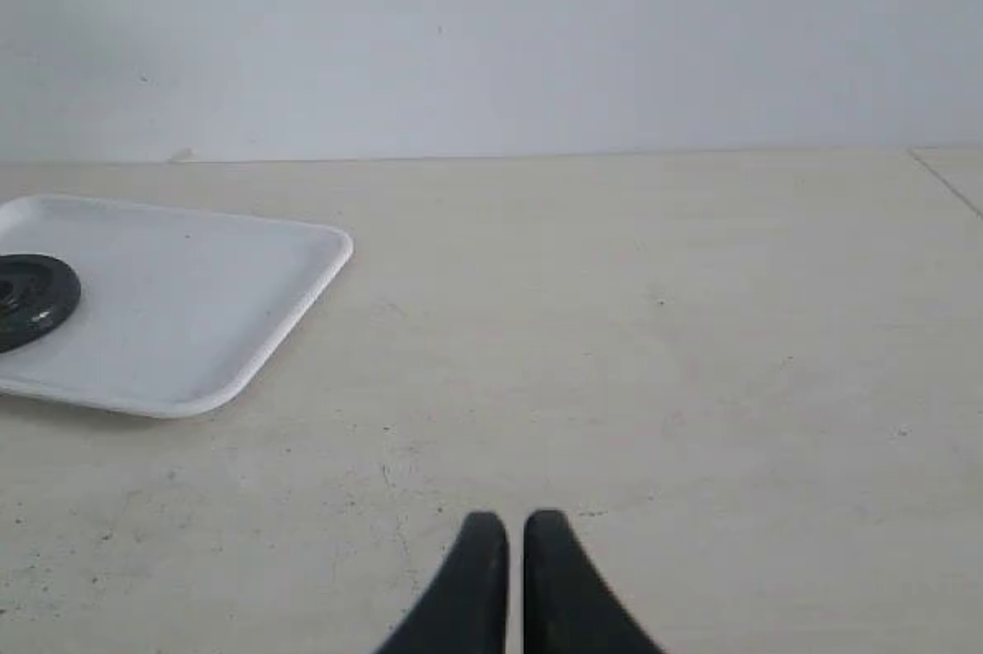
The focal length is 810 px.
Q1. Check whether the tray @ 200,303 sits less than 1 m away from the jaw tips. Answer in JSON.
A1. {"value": true}

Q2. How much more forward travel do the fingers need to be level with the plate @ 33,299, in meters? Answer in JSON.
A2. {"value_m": 0.341}

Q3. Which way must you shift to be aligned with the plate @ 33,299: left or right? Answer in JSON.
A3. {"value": "left"}

